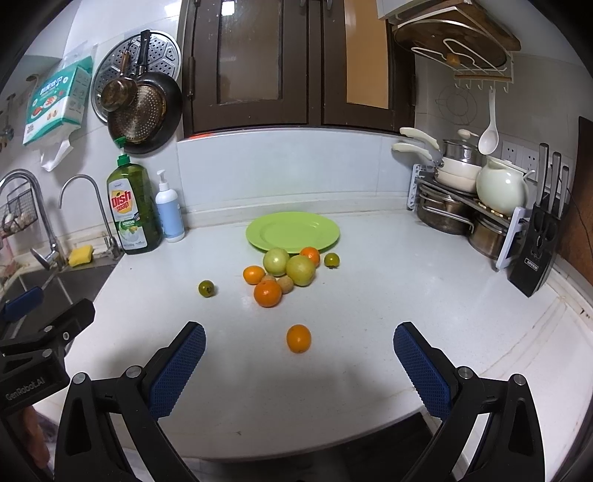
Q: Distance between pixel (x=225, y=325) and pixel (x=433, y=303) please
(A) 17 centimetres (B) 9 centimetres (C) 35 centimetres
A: C
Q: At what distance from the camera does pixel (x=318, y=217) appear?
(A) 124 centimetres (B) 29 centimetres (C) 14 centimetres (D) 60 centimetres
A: D
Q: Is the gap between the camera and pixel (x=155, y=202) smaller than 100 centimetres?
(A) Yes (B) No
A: A
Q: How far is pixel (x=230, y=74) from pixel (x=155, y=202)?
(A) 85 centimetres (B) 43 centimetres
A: B
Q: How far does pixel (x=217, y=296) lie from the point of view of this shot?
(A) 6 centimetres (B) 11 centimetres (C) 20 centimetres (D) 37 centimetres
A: D
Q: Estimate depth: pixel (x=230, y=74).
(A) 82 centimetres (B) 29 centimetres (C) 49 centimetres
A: C
